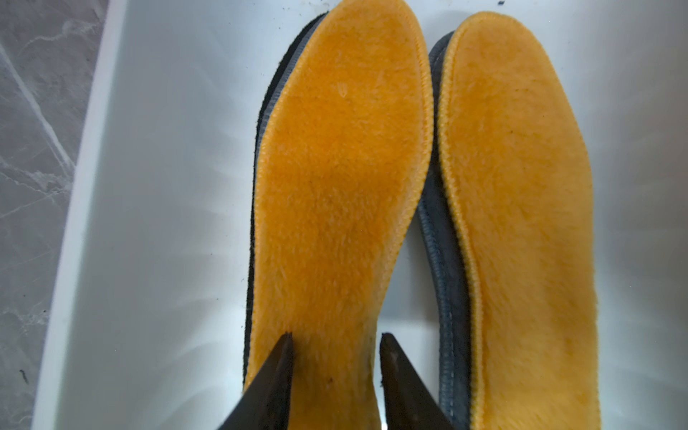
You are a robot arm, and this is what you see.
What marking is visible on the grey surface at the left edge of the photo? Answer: Pale, marble-like veins
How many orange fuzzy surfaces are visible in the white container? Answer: There are two orange fuzzy surfaces visible.
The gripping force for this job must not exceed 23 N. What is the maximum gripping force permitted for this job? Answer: 23 N
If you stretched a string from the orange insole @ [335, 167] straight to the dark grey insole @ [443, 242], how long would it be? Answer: Going straight from the orange insole @ [335, 167] to the dark grey insole @ [443, 242] covers 6.1 cm.
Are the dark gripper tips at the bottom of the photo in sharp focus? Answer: No, the dark gripper tips appear blurred.
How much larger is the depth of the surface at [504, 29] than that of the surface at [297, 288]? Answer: The surface at [504, 29] is more remote from the camera than the surface at [297, 288] by 3.5 cm.
